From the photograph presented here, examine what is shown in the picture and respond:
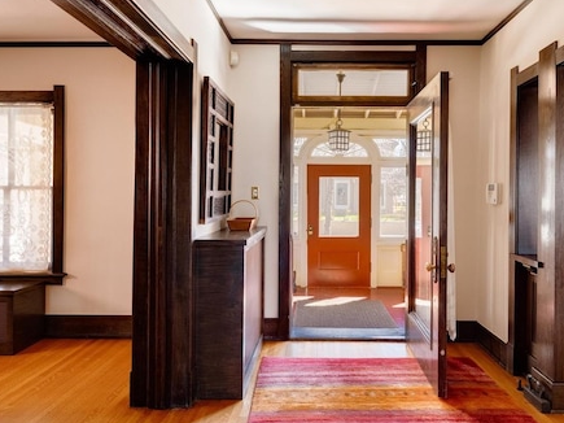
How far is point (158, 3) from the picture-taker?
7.73 ft

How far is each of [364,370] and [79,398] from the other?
193cm

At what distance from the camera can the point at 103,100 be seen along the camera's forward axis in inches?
168

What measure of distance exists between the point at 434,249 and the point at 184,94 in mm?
1896

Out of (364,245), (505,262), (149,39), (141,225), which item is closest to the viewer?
(149,39)

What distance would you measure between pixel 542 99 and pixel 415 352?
2101 millimetres

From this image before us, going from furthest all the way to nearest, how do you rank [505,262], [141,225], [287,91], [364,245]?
[364,245], [287,91], [505,262], [141,225]

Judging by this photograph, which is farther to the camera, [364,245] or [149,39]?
[364,245]

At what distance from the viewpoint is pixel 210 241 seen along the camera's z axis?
2915 millimetres

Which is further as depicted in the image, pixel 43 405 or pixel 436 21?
pixel 436 21

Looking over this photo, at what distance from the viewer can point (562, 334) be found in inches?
105

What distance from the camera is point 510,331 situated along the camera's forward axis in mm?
3328

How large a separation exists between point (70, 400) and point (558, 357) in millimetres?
3031

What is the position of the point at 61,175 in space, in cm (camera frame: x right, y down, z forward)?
(-199, -33, 427)

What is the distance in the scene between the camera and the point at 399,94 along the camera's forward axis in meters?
4.53

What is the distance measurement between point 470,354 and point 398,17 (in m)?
2.83

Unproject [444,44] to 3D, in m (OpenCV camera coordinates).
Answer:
(1.49, -1.53, 4.03)

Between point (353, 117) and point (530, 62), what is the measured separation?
3.86 m

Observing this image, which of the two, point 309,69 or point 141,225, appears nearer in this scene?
point 141,225

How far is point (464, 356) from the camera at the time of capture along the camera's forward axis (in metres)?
3.70

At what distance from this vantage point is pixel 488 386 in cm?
307

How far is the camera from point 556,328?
8.74 feet

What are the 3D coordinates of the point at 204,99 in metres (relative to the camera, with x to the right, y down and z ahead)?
(-0.52, -0.76, 3.10)
